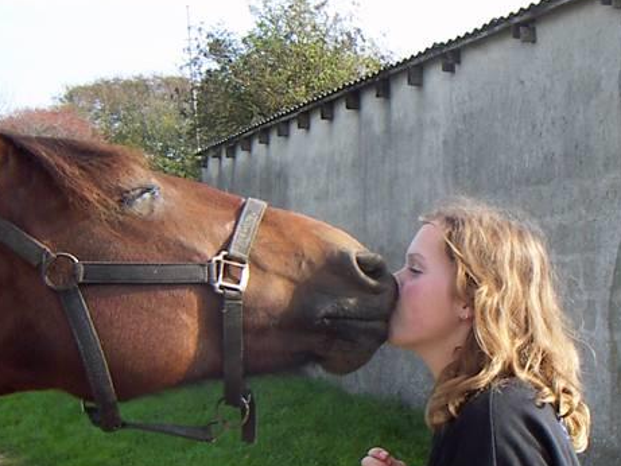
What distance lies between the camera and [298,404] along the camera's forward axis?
408 inches

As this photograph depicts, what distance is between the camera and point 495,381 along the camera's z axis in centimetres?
157

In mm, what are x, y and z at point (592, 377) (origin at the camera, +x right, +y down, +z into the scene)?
(2221, 1142, 7118)

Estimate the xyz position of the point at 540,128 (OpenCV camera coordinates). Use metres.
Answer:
(2.01, -0.91, 7.91)

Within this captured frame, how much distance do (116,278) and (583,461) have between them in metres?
5.89

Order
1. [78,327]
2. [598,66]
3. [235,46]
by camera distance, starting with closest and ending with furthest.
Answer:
[78,327], [598,66], [235,46]

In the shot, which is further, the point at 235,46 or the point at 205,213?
the point at 235,46

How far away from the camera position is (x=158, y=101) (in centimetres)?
3032

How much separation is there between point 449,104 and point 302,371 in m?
7.50

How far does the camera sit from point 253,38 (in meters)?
22.1

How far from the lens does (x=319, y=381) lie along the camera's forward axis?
11759 mm

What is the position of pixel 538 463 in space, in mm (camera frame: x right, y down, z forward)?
(361, 367, 1434)

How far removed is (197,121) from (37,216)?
69.3 feet

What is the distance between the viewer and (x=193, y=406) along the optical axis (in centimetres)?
867

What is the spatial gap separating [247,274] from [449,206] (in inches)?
23.2

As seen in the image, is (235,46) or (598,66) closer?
(598,66)

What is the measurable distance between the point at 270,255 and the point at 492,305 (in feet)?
2.54

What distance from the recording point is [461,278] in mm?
1703

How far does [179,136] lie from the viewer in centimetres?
2436

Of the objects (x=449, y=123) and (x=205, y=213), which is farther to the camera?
(x=449, y=123)

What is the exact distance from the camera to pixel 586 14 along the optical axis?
736 cm

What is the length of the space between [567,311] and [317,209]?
19.5 ft

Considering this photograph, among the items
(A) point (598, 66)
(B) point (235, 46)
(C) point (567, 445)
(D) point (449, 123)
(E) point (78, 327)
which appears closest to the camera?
(C) point (567, 445)
